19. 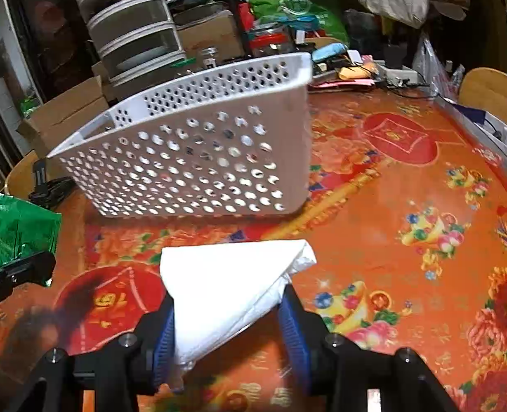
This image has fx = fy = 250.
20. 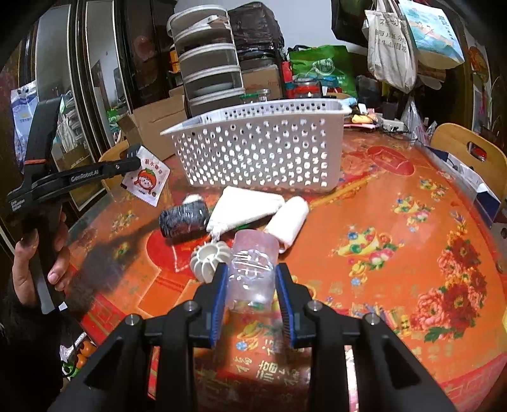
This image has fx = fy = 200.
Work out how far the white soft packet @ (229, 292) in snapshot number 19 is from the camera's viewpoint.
The camera is separated from the white soft packet @ (229, 292) in snapshot number 19 by 10.7 cm.

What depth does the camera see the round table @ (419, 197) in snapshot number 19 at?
The depth at the round table @ (419, 197) in snapshot number 19 is 22.0 cm.

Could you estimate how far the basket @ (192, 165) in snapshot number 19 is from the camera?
The depth of the basket @ (192, 165) in snapshot number 19 is 19.9 cm.

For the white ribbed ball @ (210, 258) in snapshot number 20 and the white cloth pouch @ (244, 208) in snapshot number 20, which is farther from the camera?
Given the white ribbed ball @ (210, 258) in snapshot number 20 and the white cloth pouch @ (244, 208) in snapshot number 20, the farther one from the lens is the white cloth pouch.

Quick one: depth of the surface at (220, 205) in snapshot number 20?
The distance from the camera to the surface at (220, 205) in snapshot number 20 is 23.1 cm.

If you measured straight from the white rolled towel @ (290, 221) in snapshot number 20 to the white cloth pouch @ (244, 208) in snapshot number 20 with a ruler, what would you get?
The Euclidean distance from the white rolled towel @ (290, 221) in snapshot number 20 to the white cloth pouch @ (244, 208) in snapshot number 20 measures 5.9 cm.

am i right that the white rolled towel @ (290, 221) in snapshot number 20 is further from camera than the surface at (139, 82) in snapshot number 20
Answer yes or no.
No

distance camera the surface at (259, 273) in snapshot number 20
Measured from the camera, the surface at (259, 273) in snapshot number 20 is 11.3 cm away.

